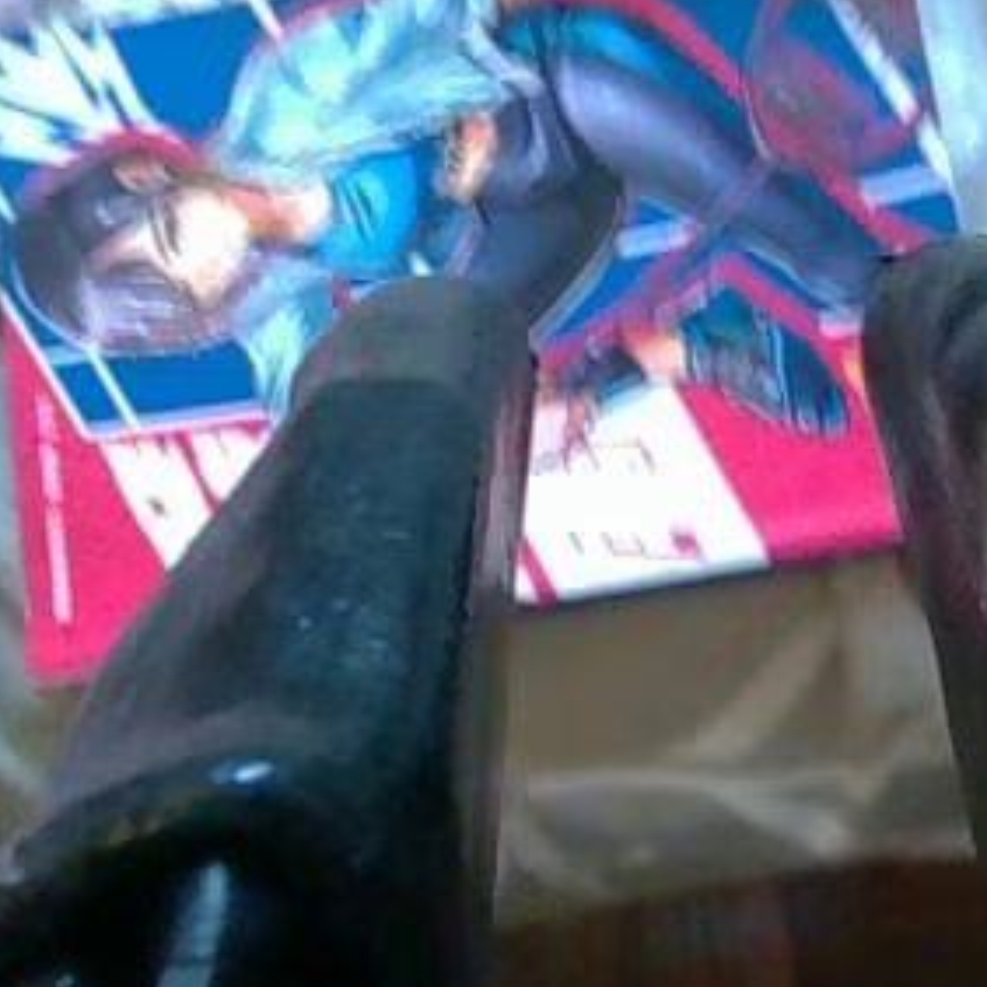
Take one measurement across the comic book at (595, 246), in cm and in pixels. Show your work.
Actual span ≈ 19.9 cm
Endpoints: (4, 348), (946, 187)
Span in the image = √((946 − 4)² + (348 − 187)²) = 956 px
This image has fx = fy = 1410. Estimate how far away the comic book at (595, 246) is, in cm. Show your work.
Depth = focal length × actual span ÷ span in the image = 1410 × 19.9 ÷ 956 = 29.4 cm
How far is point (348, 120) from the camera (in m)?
0.302
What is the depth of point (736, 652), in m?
0.292
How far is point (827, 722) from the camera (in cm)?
29.7
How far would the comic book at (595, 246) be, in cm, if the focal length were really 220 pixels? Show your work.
Depth = focal length × actual span ÷ span in the image = 220 × 19.9 ÷ 956 = 4.6 cm
